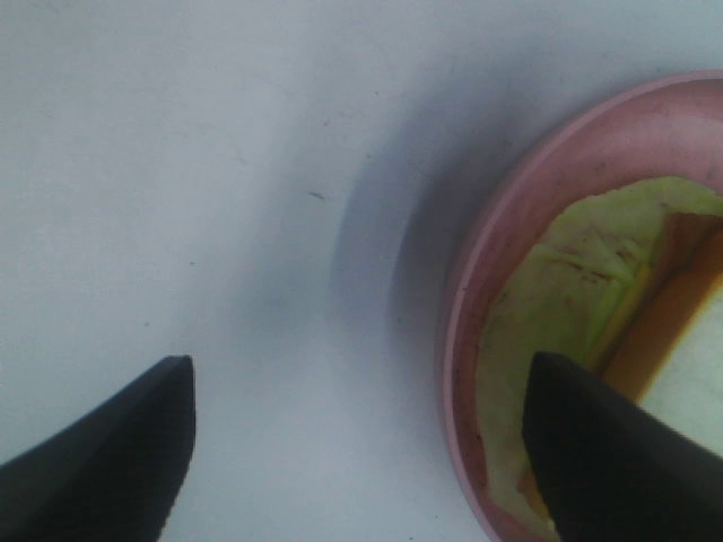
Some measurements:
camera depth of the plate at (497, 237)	21cm
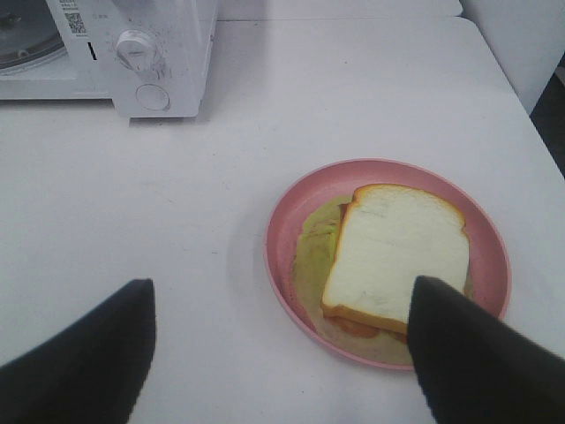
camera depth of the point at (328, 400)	33cm
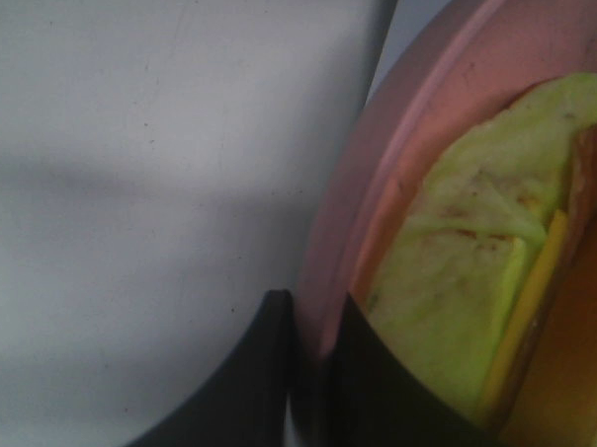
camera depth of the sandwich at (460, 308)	13cm
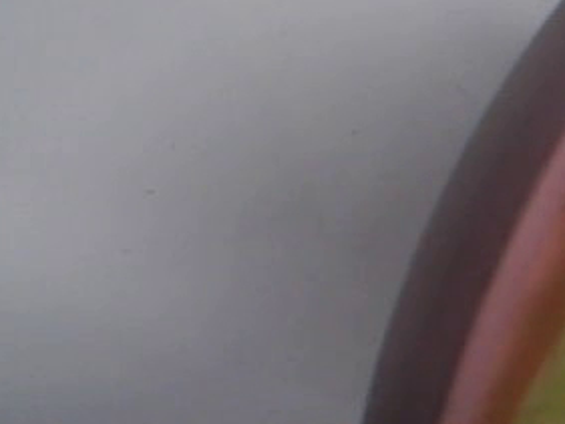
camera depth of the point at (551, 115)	9cm
